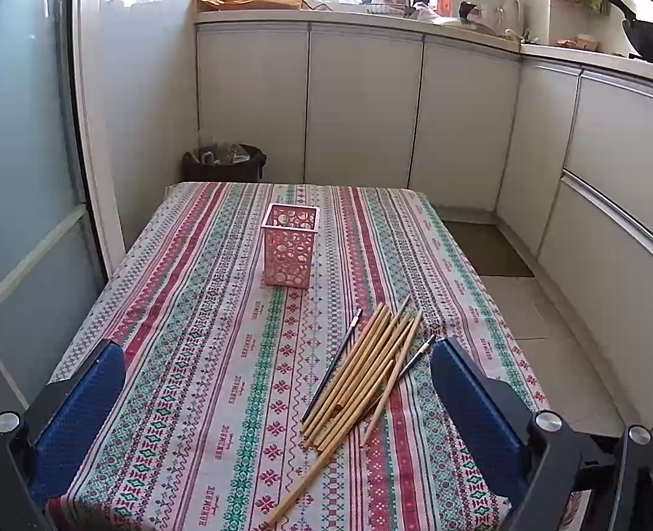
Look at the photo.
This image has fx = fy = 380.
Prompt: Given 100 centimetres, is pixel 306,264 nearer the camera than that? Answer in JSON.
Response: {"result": true}

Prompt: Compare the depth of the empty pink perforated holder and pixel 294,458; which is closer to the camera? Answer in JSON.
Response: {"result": "pixel 294,458"}

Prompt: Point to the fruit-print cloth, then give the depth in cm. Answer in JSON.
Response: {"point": null, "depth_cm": null}

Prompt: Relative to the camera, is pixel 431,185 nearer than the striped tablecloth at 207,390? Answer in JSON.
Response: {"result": false}

